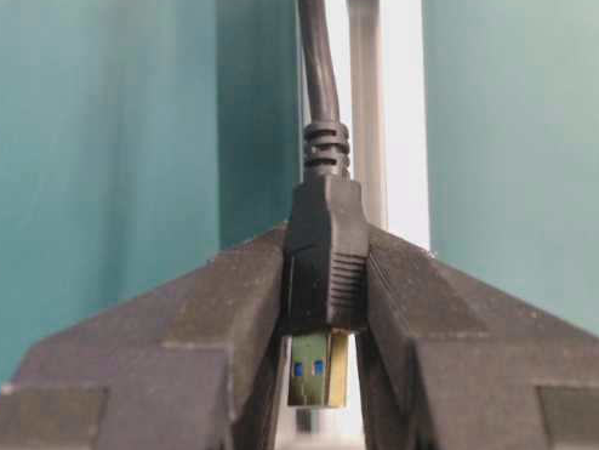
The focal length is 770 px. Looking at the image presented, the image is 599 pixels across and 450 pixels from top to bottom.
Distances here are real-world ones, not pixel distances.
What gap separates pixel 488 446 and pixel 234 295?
0.043 m

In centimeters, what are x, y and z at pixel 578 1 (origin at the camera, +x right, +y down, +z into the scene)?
(8.2, -6.6, 22.5)

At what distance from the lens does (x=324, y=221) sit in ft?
0.421

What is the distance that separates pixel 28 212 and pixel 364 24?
0.329ft

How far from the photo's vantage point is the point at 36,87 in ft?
0.676

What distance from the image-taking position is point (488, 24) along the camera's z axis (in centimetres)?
22.2

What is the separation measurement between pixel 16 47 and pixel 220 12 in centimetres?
5.6

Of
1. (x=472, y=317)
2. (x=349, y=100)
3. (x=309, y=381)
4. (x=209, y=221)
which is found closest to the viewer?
(x=472, y=317)

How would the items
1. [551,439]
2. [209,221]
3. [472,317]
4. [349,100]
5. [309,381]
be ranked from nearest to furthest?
[551,439], [472,317], [309,381], [349,100], [209,221]

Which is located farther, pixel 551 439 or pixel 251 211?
pixel 251 211

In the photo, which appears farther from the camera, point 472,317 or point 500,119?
point 500,119

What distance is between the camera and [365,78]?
7.38 inches

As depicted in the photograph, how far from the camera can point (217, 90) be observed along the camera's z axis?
210 millimetres

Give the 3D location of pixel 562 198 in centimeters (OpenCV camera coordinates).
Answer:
(7.5, -0.8, 21.9)

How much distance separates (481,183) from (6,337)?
136 millimetres

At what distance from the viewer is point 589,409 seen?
73 millimetres

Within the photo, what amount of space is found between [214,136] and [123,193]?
0.029m

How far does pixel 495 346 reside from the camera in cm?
8.2

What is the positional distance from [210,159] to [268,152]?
1.6cm

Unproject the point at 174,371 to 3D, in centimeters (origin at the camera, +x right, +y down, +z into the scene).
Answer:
(-1.3, 1.5, 7.8)

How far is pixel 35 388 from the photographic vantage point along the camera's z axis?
0.248ft

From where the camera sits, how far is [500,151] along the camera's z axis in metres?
0.219

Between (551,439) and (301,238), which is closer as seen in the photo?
(551,439)
